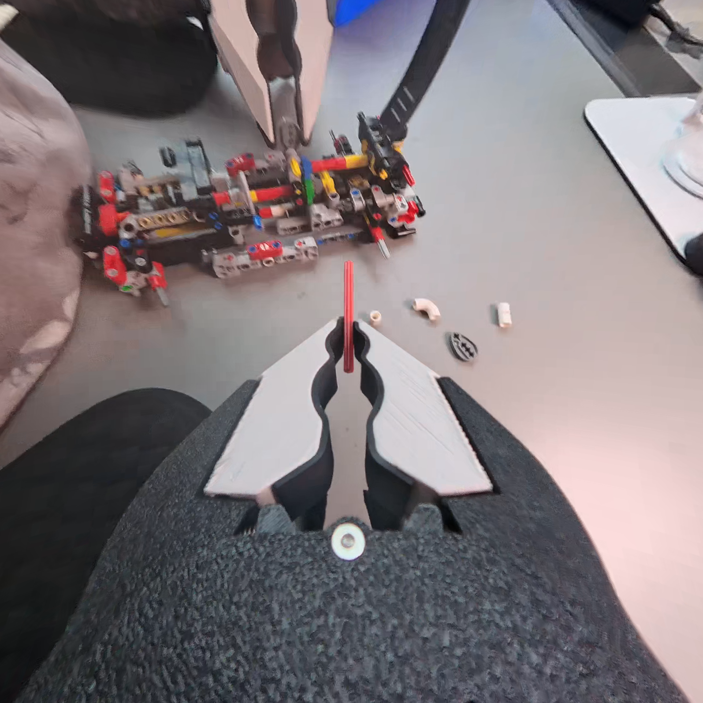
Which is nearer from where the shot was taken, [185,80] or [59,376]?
[59,376]

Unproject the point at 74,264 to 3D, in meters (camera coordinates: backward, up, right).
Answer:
(-0.187, 0.055, -0.175)

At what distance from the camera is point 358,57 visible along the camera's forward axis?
0.319 m

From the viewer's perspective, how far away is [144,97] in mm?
250

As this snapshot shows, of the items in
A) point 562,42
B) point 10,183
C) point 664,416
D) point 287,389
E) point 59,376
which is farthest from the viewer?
point 562,42

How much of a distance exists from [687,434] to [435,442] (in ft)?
0.789

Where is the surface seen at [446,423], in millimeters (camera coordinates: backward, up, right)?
(-80, -20, 26)

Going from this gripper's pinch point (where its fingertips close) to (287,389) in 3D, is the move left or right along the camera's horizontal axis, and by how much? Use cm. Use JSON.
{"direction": "left", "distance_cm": 2.0}

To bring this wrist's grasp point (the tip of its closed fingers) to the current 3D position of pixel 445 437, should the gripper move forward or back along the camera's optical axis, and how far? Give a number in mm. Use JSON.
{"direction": "back", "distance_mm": 77}

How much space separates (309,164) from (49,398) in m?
0.212

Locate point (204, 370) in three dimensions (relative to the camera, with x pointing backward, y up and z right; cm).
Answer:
(-18.5, -1.2, -9.3)

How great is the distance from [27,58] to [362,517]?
444 millimetres

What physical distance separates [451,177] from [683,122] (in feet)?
0.917

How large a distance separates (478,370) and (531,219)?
15.5 cm

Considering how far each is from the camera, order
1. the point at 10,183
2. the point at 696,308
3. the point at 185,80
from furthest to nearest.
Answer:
the point at 185,80 > the point at 696,308 > the point at 10,183

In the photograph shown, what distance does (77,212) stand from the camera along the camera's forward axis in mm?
189

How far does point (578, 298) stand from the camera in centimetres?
23.0

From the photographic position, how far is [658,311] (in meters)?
0.232

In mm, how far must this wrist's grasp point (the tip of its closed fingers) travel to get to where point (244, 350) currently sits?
82

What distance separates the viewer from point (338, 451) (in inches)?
6.92

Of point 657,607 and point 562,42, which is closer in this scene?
point 657,607

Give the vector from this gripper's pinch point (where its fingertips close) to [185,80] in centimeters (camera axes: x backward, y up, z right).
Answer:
(-10.7, 22.4, -14.6)

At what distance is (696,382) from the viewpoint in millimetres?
213

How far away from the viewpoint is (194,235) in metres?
0.192

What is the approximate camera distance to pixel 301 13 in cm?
16.8

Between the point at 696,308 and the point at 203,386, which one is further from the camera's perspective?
the point at 696,308

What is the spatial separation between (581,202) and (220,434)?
346 mm
